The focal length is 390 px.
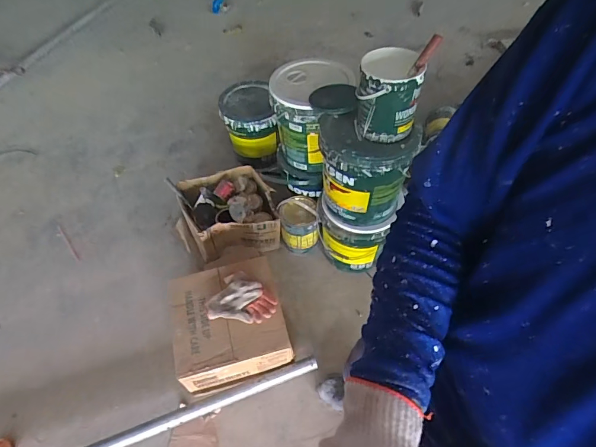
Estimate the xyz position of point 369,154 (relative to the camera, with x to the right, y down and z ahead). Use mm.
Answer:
(201, -194, 1086)

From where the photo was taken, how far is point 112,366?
1473 millimetres

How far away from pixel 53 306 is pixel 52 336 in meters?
0.126

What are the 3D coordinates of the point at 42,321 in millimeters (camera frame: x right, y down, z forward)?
(-1020, 390, 1544)

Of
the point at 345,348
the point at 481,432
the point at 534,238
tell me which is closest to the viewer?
the point at 534,238

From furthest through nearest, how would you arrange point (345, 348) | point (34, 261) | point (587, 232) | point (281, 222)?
point (34, 261) → point (281, 222) → point (345, 348) → point (587, 232)

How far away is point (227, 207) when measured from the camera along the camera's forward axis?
5.651ft

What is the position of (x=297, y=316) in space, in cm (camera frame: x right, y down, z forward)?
(-0.1, 37.0, 154.2)

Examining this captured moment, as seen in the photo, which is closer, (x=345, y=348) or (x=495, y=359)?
(x=495, y=359)

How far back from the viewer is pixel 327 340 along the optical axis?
4.708 ft

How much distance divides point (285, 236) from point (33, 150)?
171.0 cm

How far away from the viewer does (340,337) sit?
1.444m

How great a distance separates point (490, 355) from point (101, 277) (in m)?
1.671

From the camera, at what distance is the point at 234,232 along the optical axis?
1595 millimetres

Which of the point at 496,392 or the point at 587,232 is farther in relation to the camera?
the point at 496,392

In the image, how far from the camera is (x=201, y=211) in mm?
1657

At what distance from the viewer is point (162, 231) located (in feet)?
6.121

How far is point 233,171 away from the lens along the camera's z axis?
1.738 meters

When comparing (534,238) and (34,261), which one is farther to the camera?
(34,261)

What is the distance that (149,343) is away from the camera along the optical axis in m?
1.516

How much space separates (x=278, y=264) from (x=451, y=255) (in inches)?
51.99

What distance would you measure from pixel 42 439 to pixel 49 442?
1.09 inches

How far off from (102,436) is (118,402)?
0.374 feet
